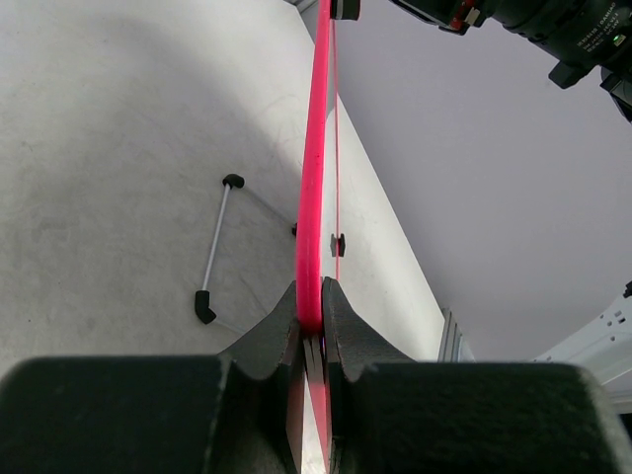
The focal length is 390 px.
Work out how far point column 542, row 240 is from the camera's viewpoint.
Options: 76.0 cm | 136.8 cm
76.0 cm
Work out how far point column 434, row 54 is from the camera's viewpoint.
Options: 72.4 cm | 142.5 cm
72.4 cm
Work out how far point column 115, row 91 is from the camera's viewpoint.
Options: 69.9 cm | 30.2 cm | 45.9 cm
30.2 cm
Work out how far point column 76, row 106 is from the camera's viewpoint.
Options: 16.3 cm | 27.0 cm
27.0 cm
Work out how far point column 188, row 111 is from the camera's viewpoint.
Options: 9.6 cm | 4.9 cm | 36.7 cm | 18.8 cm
36.7 cm
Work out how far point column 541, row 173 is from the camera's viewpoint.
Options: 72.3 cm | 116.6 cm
72.3 cm
